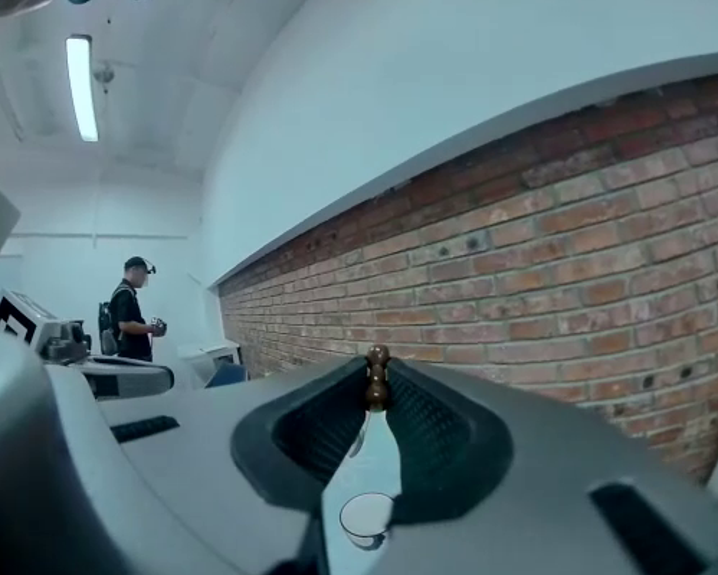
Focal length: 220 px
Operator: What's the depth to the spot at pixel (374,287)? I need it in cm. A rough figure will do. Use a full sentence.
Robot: Looking through the camera, the spot at pixel (374,287) is about 75 centimeters away.
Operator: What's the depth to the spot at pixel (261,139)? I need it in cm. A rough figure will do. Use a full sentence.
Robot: Looking through the camera, the spot at pixel (261,139) is about 103 centimeters away.
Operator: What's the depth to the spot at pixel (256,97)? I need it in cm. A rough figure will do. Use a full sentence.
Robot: Looking through the camera, the spot at pixel (256,97) is about 111 centimeters away.
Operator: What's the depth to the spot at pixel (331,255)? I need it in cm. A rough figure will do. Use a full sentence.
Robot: Looking through the camera, the spot at pixel (331,255) is about 89 centimeters away.
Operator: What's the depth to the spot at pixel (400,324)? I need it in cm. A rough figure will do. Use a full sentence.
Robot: Looking through the camera, the spot at pixel (400,324) is about 69 centimeters away.
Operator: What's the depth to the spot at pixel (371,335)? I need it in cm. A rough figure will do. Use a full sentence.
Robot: Looking through the camera, the spot at pixel (371,335) is about 79 centimeters away.
